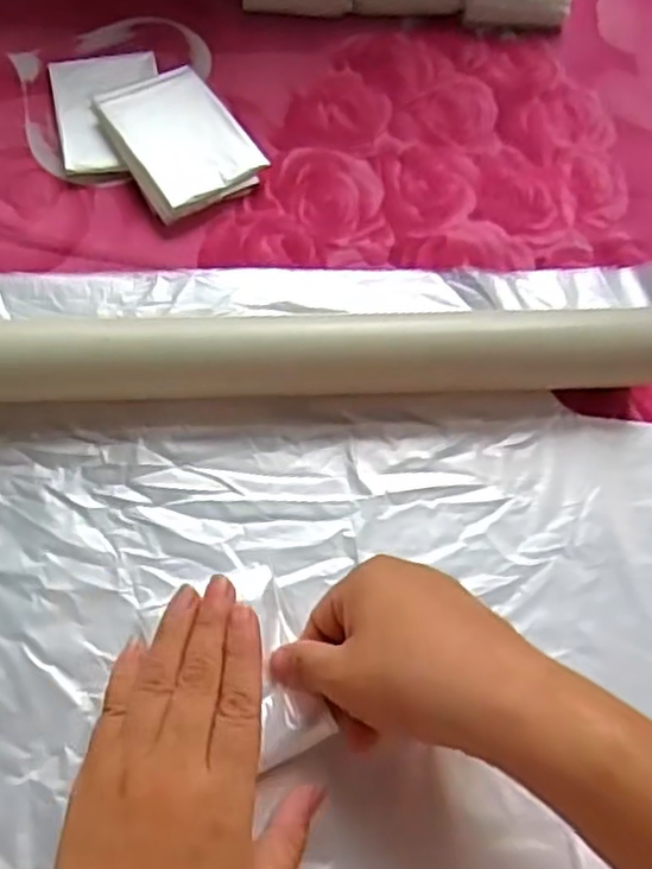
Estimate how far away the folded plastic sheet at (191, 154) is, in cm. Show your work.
Edges: (144, 81), (220, 201)
Actual span ≈ 8.0 cm
Span in pixels = √((220 - 144)² + (201 - 81)²) = 142 px
Focal length ≈ 800 px
Depth = focal length · actual span / span in pixels = 800 · 8.0 / 142 = 45.1 cm
